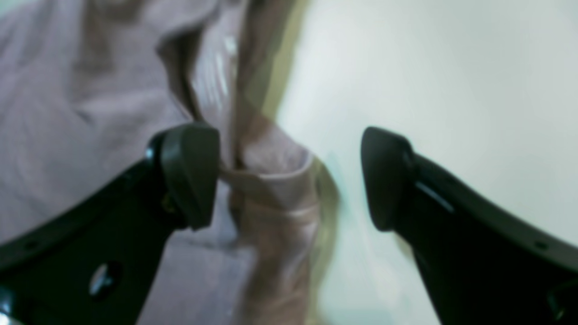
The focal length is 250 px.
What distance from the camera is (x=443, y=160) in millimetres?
157

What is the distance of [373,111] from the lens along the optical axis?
6.69 inches
